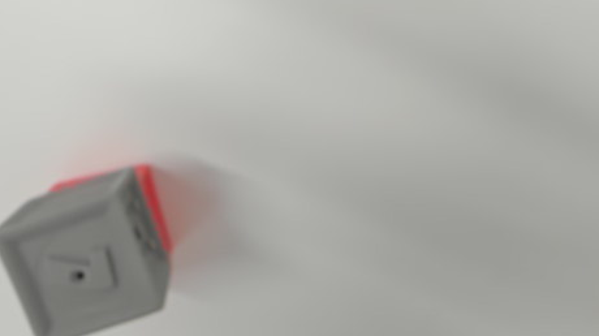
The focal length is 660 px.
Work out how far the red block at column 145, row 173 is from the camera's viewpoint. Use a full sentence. The red block at column 145, row 173 is at a depth of 35.1 centimeters.
